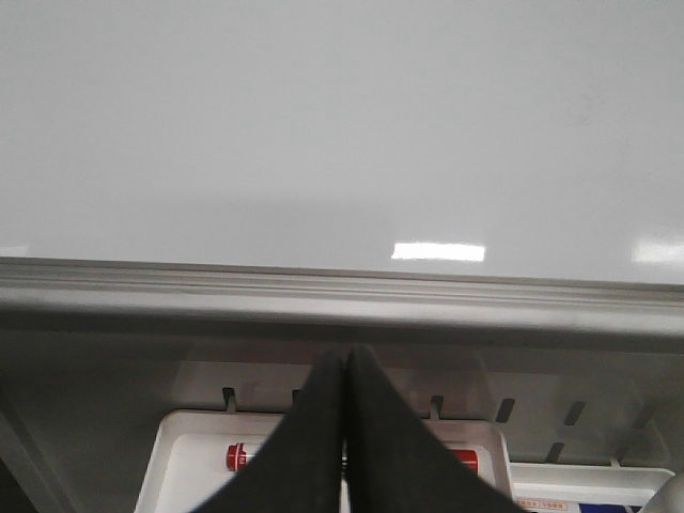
Input: Please report the left/right offset of the white tray at x=193, y=461 from the gripper. Give it in inches.
Output: Left: 3.5 inches
Input: How far must I push the gripper forward so the fingertips line up with the ledge at x=342, y=294? Give it in inches.
Output: Approximately 3.2 inches
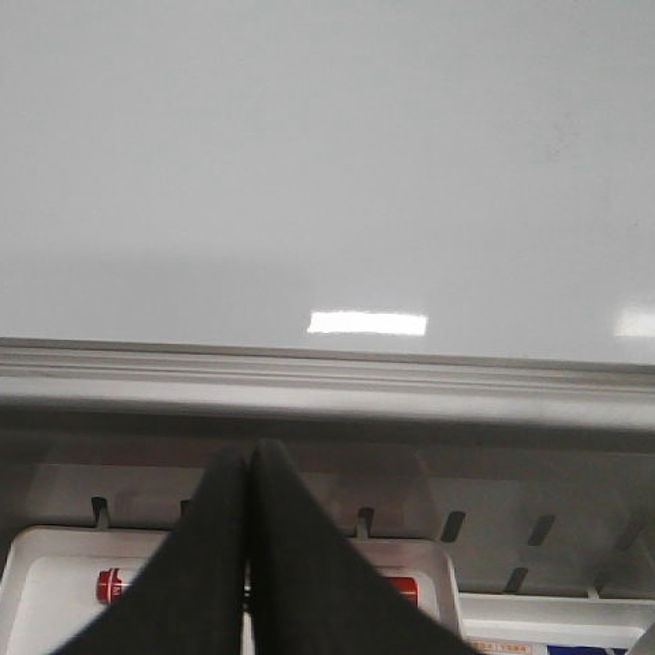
Input: How far must I push the gripper forward so the fingertips line up with the ledge at x=244, y=370? Give it in inches.
Output: Approximately 3.3 inches
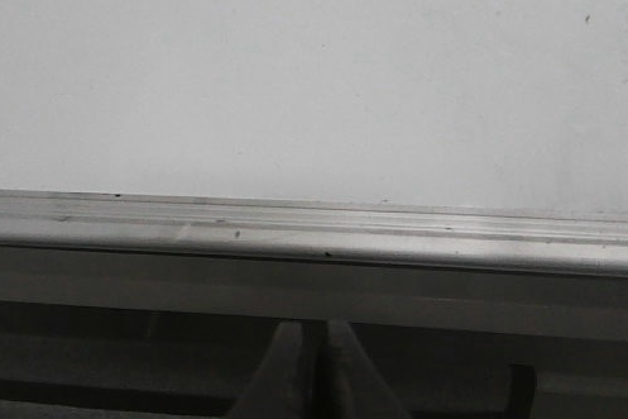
Input: How far must I push the gripper forward so the fingertips line up with the ledge at x=312, y=234? Give it in inches.
Output: Approximately 4.2 inches
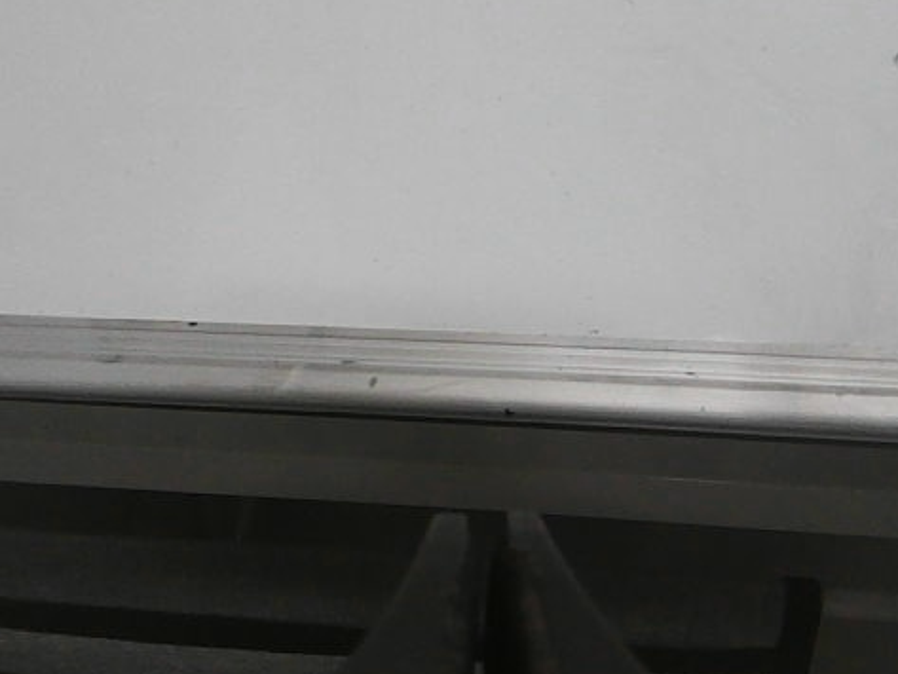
Input: How far must I push the gripper forward so the fingertips line up with the ledge at x=486, y=374? Give it in inches.
Output: Approximately 4.3 inches
